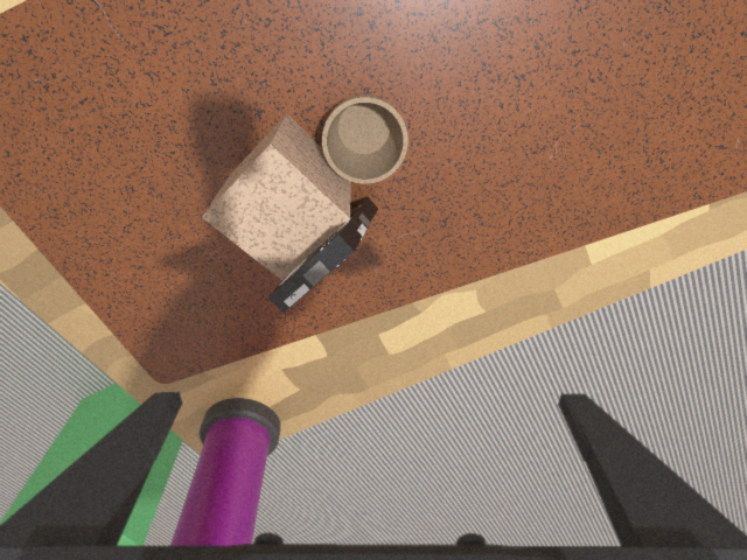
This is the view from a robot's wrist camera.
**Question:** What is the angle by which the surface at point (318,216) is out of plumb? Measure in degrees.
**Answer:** 90°

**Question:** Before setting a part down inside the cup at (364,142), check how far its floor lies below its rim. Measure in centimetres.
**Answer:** 4.0 cm

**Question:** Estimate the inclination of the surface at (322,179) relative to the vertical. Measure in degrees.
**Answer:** 0°

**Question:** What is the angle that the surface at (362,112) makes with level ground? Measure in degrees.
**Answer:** 0°

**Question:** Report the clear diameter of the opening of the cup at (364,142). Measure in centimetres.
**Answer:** 5.5 cm

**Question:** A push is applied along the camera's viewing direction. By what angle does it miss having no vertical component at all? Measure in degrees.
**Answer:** 58°

